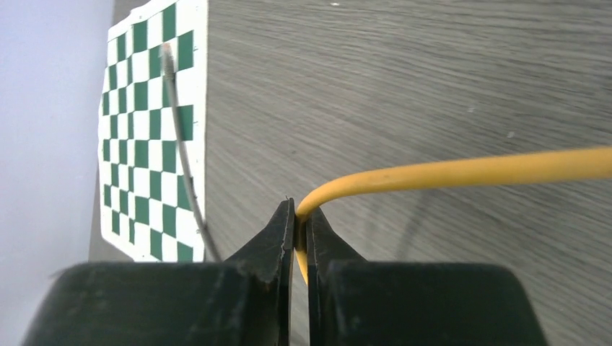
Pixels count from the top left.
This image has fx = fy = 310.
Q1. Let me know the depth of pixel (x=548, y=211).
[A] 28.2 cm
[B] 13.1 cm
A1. B

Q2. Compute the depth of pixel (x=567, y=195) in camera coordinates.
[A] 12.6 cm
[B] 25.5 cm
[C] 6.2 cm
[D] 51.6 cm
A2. A

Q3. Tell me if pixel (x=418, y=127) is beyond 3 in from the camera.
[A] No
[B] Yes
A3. B

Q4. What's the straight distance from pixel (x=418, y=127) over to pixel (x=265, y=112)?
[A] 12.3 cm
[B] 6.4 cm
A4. A

